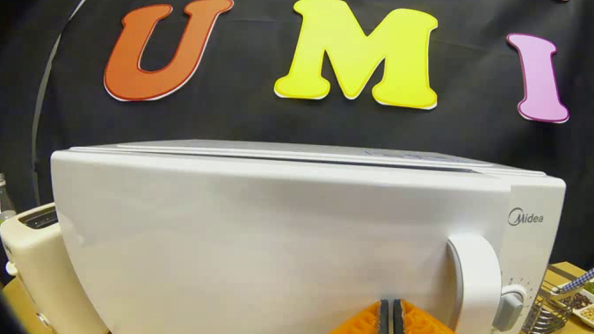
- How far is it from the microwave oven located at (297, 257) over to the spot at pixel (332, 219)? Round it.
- The distance separating the microwave oven located at (297, 257) and the spot at pixel (332, 219) is roughly 1 inch.
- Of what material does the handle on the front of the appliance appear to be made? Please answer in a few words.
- White plastic
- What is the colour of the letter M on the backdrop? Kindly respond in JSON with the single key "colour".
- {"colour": "yellow"}
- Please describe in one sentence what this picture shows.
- A white Midea microwave oven stands in front of a black backdrop decorated with large colourful letters, with a cream-coloured appliance partly visible to its left and an orange-tipped gripper at the bottom edge.
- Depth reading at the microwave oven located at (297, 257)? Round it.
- The camera is separated from the microwave oven located at (297, 257) by 5 inches.
